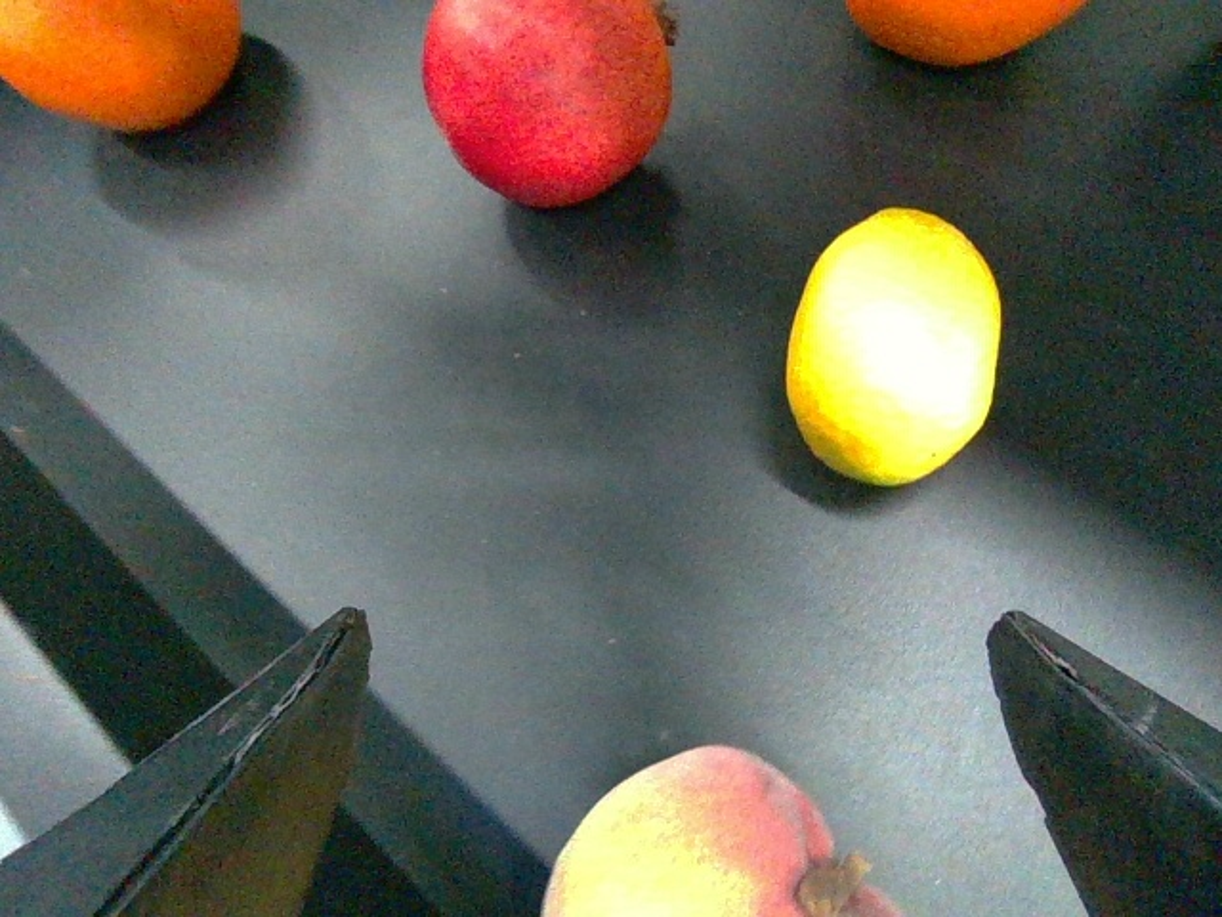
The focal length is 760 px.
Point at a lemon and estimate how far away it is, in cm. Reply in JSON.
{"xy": [898, 323], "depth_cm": 19.1}
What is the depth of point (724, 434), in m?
0.243
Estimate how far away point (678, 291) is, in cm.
26.5
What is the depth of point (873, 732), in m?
0.206
